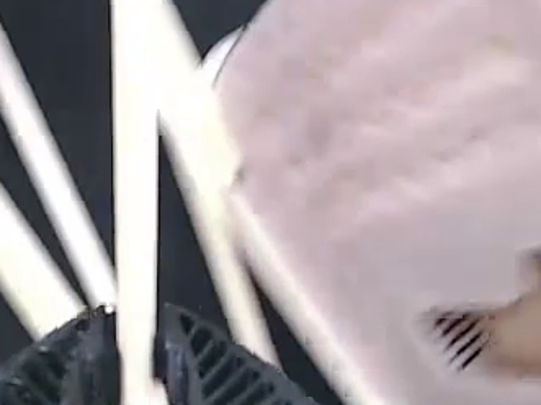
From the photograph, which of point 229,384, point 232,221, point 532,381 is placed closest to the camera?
point 229,384

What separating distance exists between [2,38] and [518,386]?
187mm

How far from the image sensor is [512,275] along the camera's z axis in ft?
0.576

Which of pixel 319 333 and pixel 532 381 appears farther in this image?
pixel 319 333

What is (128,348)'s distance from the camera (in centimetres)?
12.0

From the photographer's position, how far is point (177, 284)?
0.795ft

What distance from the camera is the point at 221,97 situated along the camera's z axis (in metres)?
0.248

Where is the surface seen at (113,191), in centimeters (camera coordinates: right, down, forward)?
(-5.1, -0.4, 23.9)

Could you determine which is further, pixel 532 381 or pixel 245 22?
pixel 245 22

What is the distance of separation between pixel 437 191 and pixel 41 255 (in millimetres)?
124

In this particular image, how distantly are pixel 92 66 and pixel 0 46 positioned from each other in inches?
1.16

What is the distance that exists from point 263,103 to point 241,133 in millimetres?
22

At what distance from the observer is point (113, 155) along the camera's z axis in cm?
24.1

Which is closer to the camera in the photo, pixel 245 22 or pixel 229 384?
pixel 229 384

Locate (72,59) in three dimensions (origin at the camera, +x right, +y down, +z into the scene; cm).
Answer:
(-6.5, -4.7, 24.2)

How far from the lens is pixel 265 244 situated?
253 millimetres

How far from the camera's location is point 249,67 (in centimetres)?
22.4

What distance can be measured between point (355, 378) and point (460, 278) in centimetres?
8.0

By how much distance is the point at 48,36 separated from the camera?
240 mm

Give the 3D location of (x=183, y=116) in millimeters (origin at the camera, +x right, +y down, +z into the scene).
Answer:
(-29, -29, 251)

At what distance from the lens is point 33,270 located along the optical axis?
227mm

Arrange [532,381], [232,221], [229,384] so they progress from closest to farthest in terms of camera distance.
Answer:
1. [229,384]
2. [532,381]
3. [232,221]

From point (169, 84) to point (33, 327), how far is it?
0.303 ft
